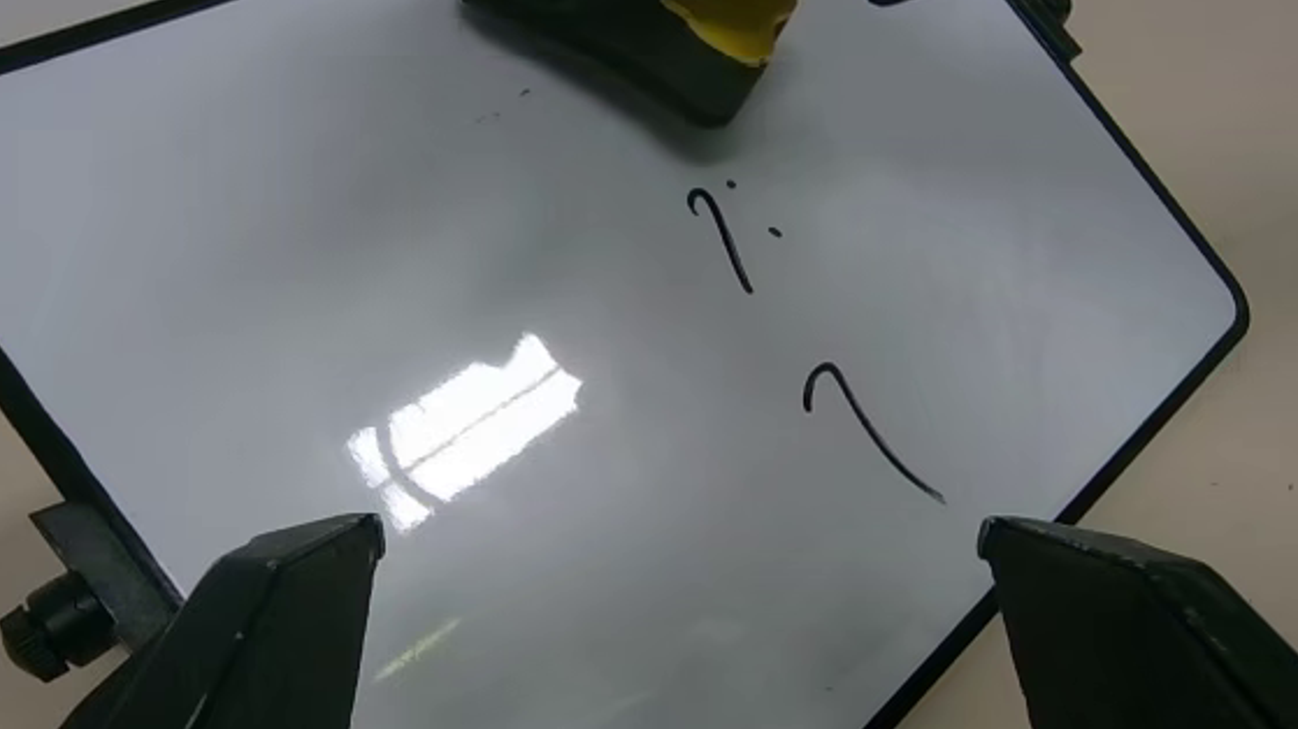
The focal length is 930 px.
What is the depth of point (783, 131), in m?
0.218
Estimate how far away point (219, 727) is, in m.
0.063
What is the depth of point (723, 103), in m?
0.190
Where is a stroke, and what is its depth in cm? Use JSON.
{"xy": [830, 370], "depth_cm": 20.7}
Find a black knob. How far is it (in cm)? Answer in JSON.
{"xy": [61, 628], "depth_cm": 13.2}
